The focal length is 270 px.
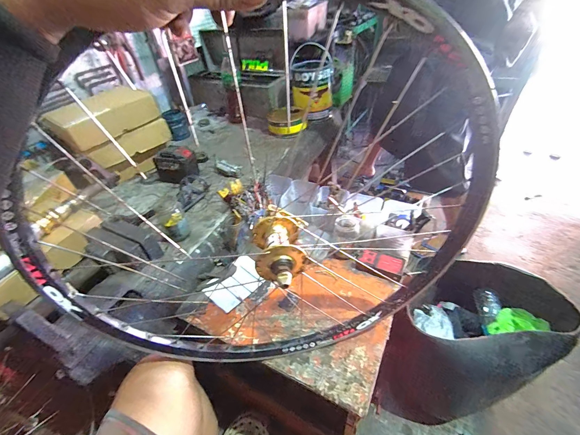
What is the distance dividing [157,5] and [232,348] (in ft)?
1.661

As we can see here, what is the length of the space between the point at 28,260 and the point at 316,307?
1.580 ft

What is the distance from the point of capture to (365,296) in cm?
61.7

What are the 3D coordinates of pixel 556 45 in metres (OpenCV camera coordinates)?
(1.770, -1.144, 1.822)

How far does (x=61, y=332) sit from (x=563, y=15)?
9.605 feet

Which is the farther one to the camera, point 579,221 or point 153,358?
point 579,221

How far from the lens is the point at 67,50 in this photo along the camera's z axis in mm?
183

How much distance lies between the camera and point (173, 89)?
4.192ft

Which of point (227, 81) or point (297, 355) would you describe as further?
point (227, 81)

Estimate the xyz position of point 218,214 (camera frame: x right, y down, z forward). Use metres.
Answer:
(-0.203, -0.009, 0.775)

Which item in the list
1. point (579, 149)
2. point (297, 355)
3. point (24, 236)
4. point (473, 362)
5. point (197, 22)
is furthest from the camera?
point (579, 149)

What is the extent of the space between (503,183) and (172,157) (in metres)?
1.829

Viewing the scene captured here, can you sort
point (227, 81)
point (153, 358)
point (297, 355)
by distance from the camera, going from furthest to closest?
point (227, 81), point (297, 355), point (153, 358)

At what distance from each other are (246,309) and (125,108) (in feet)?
2.311

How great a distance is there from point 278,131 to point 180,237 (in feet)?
1.997

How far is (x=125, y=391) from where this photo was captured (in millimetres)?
442

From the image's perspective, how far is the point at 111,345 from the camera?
1.704 ft

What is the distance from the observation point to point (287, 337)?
56.5cm

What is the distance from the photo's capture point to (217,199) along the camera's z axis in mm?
833

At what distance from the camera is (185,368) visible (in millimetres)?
478

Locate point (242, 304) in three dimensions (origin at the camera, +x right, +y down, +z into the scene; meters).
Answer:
(-0.109, 0.198, 0.627)

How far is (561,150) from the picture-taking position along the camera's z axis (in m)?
1.804

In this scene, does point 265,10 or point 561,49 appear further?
point 561,49
